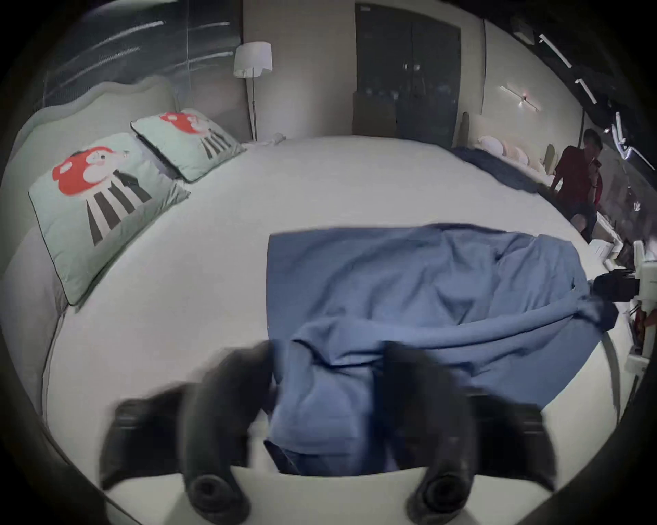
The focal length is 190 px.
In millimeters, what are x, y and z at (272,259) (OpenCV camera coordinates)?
(-68, -4, 226)

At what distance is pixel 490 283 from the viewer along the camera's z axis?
17.4cm

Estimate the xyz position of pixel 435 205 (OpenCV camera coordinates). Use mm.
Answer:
(200, -108, 323)

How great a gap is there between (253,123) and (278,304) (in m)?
2.677

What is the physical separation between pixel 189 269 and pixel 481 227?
443mm

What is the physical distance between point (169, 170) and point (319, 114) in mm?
2137

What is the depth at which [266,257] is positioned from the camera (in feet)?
0.762

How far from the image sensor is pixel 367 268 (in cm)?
20.5

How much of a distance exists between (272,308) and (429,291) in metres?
0.158

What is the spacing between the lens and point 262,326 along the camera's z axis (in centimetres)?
16.6

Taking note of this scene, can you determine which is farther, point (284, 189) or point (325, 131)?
point (325, 131)

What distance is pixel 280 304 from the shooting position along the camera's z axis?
0.183 meters

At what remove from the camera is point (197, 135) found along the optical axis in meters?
0.531

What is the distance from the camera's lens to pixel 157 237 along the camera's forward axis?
0.287 m

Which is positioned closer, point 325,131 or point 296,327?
point 296,327

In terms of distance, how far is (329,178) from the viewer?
42.0 centimetres

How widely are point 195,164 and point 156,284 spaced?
0.539 meters

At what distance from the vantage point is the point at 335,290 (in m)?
0.191

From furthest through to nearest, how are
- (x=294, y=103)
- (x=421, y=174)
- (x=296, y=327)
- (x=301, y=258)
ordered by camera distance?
(x=294, y=103), (x=421, y=174), (x=301, y=258), (x=296, y=327)

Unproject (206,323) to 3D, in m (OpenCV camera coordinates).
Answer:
(-0.124, 0.061, 0.167)

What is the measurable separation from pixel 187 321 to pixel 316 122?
259.6cm

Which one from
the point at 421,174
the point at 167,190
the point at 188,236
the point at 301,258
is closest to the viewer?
the point at 301,258

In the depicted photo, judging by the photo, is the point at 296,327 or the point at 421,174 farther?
the point at 421,174
